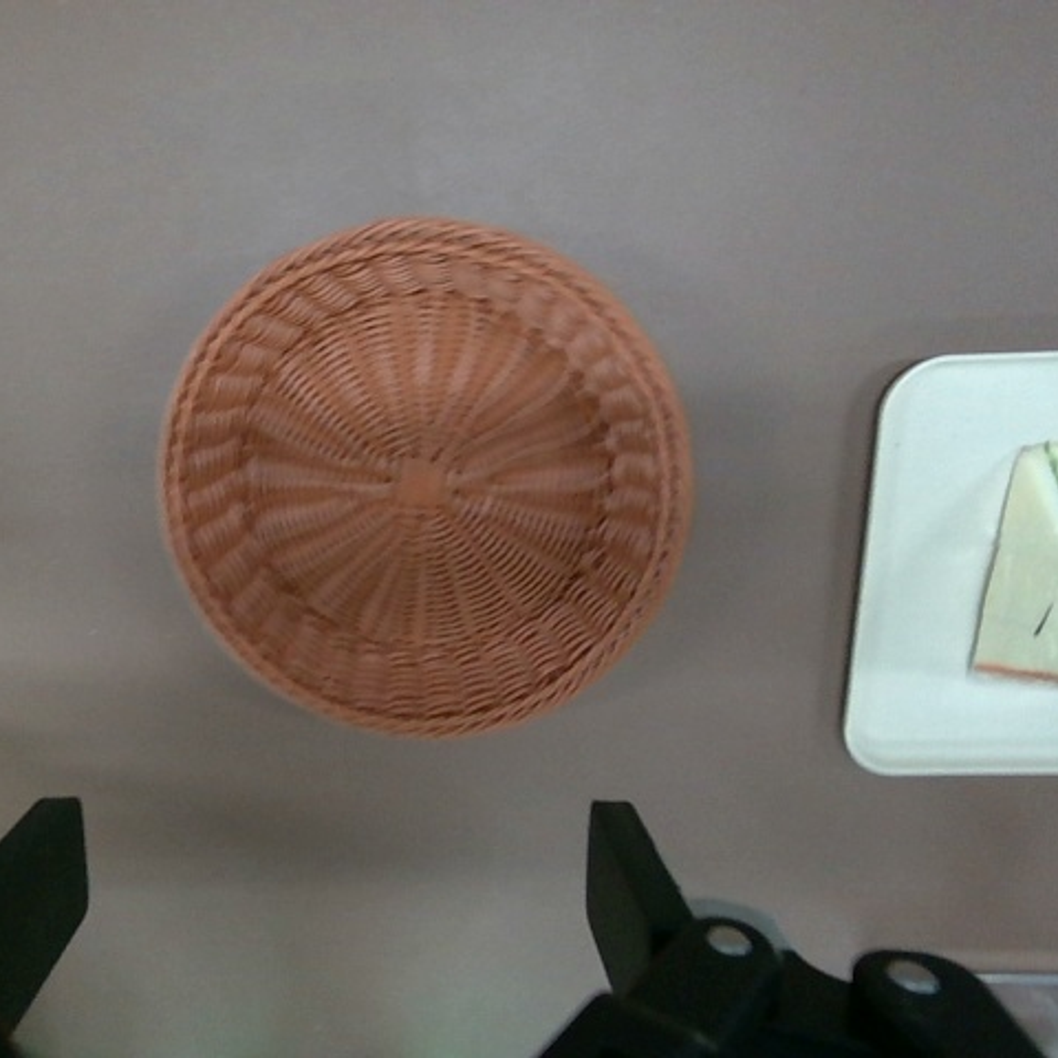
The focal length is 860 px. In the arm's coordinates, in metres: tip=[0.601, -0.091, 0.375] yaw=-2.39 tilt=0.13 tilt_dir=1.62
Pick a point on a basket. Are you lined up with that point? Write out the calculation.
Basket: pixel (424, 474)
Where the gripper would land: (431, 472)
Error right in the picture ≈ -0.004 m
Error up in the picture ≈ -0.002 m
Picture right, in the arm's axes = (cos(yaw), sin(yaw)) = (cos(-2.39), sin(-2.39)) = (-0.731, -0.683)
Picture up, in the arm's axes = (-sin(yaw), cos(yaw)) = (0.683, -0.731)
Move = error right × picture right + error up × picture up = -0.004 × (-0.731, -0.683) + (-0.002) × (0.683, -0.731) = (0.002, 0.004) m
Target = tip + move = (0.601, -0.091) + (0.002, 0.004) = (0.603, -0.087) m
Length of the move = √(0.002² + 0.004²) = 0.004 m
Lined up (within 0.02 m)? 0.004 < 0.02, so yes
